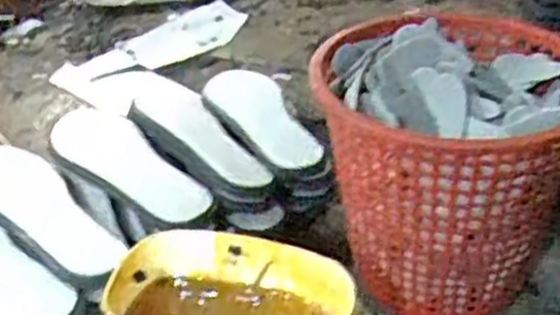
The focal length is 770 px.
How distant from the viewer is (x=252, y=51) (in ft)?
4.131

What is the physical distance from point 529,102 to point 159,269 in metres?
0.365

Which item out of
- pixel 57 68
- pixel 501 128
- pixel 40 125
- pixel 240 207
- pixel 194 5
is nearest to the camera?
pixel 501 128

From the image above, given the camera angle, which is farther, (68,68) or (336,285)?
(68,68)

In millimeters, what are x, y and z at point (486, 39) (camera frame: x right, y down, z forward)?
(209, -119, 773)

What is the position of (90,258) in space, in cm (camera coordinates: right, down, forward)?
(-17.2, 9.2, 70.2)

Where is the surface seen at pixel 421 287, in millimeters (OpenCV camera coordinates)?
(135, 124, 731)

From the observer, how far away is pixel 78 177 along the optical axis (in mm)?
824

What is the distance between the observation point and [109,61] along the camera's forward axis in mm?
1237

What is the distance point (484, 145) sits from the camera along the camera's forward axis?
597 mm

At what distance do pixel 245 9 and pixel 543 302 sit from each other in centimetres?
76.5

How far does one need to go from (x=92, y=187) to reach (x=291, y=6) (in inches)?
26.95

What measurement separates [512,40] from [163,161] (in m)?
0.383

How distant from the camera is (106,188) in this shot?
80.7 centimetres

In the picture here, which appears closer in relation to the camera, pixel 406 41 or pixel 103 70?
pixel 406 41

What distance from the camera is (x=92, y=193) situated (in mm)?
814

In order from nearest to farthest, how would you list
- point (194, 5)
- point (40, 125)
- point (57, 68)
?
1. point (40, 125)
2. point (57, 68)
3. point (194, 5)

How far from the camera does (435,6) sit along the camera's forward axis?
146.1 cm

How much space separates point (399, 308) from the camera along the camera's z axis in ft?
2.488

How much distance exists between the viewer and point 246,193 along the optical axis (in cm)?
80.8

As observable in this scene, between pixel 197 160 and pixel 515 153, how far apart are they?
351 millimetres

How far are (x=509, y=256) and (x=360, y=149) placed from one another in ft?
0.608

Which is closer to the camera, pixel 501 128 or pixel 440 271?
pixel 501 128
